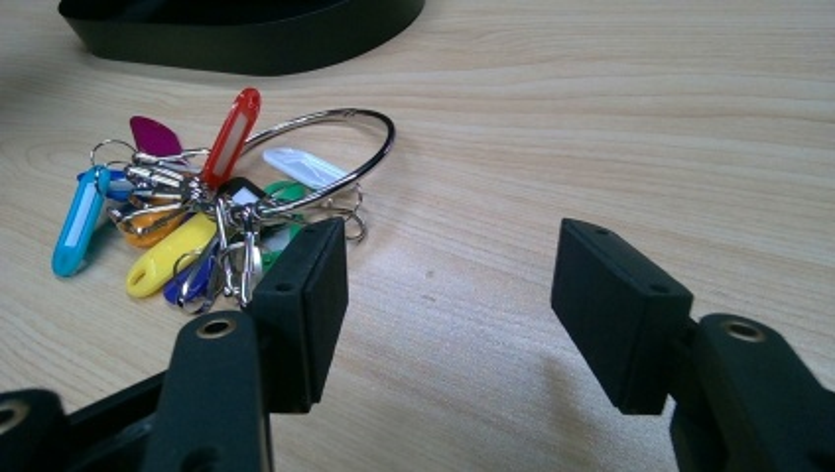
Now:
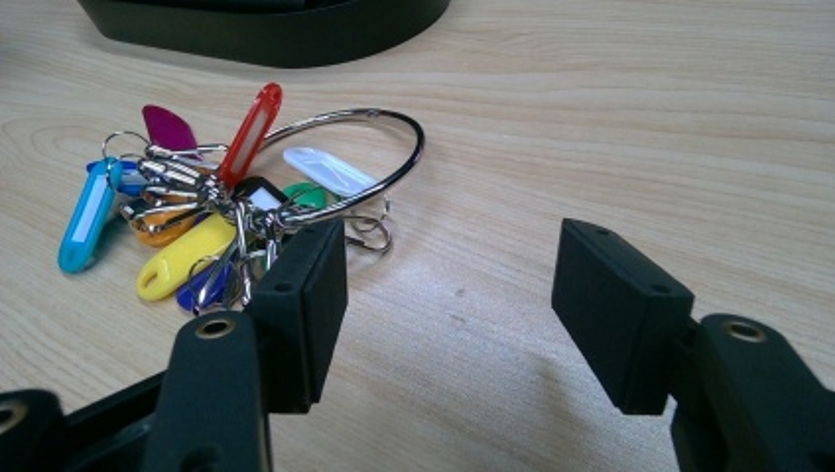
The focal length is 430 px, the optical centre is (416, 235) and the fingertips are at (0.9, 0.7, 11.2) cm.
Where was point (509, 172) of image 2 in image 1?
[477, 160]
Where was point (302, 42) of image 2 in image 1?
[280, 50]
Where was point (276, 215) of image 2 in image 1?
[253, 208]
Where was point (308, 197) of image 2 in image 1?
[285, 192]
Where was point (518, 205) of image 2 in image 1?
[486, 190]
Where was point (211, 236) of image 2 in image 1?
[196, 235]
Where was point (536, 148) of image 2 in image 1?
[504, 137]
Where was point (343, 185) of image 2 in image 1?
[320, 180]
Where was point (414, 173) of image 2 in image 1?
[385, 165]
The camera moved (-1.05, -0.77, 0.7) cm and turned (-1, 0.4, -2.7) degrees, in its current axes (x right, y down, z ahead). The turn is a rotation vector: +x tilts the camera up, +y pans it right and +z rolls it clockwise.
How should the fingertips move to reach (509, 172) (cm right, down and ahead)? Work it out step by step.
Same point in image 1: (477, 160)
Lens distortion: small
Without the rotation = (477, 160) rotated by (1, -0.4, 2.7) degrees = (478, 155)
Parallax in x = 478 - 509 = -31 px
Pixels from centre = 478 - 416 = 62 px
Depth = (focal length * move right - pixels from centre * move ahead) / parallax = (430 * (-1.05) - 62 * 0.7) / (-31) = (-451.5 - 43.4) / (-31) = -494.9 / (-31) = 16.0 cm
Right of the camera = (x - centre x) * depth / focal length = (509 - 416) * 16.0 / 430 = 3.5 cm
Down from the camera = (y - centre y) * depth / focal length = (172 - 235) * 16.0 / 430 = -2.3 cm
Offset = (right, down, depth) - fingertips = (3.5, -2.3, 16.0) - (0.9, 0.7, 11.2) = (2.6, -3.0, 4.8) cm
If I closed now, would that point be between the fingertips? no
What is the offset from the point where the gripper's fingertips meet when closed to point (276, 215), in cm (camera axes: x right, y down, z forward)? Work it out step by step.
Same point in image 1: (253, 208)
Lens distortion: small
Without the rotation = (253, 208) rotated by (1, -0.4, 2.7) degrees = (251, 193)
Parallax in x = 251 - 276 = -25 px
Pixels from centre = 251 - 416 = -165 px
Depth = (focal length * move right - pixels from centre * move ahead) / parallax = (430 * (-1.05) - (-165) * 0.7) / (-25) = (-451.5 - (-115.5)) / (-25) = -336 / (-25) = 13.4 cm
Right of the camera = (x - centre x) * depth / focal length = (276 - 416) * 13.4 / 430 = -4.4 cm
Down from the camera = (y - centre y) * depth / focal length = (215 - 235) * 13.4 / 430 = -0.6 cm
Offset = (right, down, depth) - fingertips = (-4.4, -0.6, 13.4) - (0.9, 0.7, 11.2) = (-5.3, -1.3, 2.2) cm
If I closed now, would that point be between the fingertips? no
